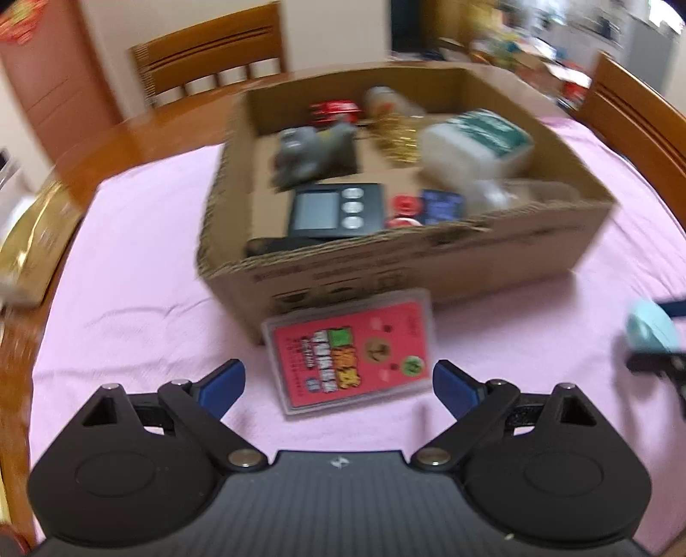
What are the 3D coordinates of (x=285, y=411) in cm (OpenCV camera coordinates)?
(-2.9, 6.6, 16.2)

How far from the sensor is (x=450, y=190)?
0.747 feet

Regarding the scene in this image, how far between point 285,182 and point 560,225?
195 millimetres

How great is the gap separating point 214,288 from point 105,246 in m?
0.221

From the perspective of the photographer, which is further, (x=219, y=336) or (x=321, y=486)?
(x=219, y=336)

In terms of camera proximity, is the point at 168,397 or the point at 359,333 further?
the point at 359,333

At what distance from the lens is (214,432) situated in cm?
6.9

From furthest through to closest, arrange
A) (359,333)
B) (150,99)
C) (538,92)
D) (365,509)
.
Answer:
1. (150,99)
2. (538,92)
3. (359,333)
4. (365,509)

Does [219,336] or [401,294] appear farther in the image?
[219,336]

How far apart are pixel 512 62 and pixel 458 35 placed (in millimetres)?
780

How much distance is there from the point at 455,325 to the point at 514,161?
5.29 inches

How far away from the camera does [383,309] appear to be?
0.161m

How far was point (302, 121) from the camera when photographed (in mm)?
311

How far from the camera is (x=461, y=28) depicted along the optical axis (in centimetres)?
245.7

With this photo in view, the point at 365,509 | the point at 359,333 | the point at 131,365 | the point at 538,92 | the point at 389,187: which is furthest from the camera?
the point at 538,92

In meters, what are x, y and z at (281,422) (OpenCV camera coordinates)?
(-0.032, 0.075, 0.166)

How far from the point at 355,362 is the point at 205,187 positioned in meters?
0.234

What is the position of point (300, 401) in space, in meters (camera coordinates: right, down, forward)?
(-0.020, 0.060, 0.161)

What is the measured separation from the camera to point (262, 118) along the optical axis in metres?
0.297

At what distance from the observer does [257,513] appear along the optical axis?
0.141 ft

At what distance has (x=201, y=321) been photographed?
0.671 ft

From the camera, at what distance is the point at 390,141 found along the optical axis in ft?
0.853

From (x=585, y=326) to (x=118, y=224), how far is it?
1.421 ft
